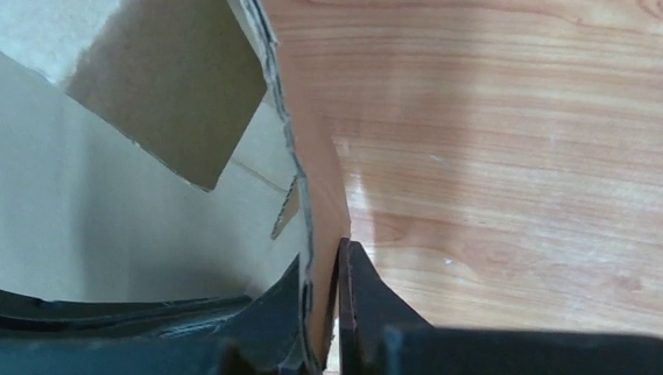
* **the spot at pixel (x=643, y=168)-the spot at pixel (x=30, y=271) closer to camera:** spot at pixel (x=643, y=168)
* **the spot at pixel (x=543, y=184) distance from lens (centimetres):** 18
* **the spot at pixel (x=584, y=284) z-depth (centimetres):** 18
* **estimated 3D distance, the spot at pixel (x=76, y=209) to the spot at pixel (x=613, y=260) (centimetres):** 23
* **estimated 3D distance, the spot at pixel (x=576, y=87) to the spot at pixel (x=543, y=184) (centimetres):** 4
* **the spot at pixel (x=76, y=209) range from camera (centimetres):** 24
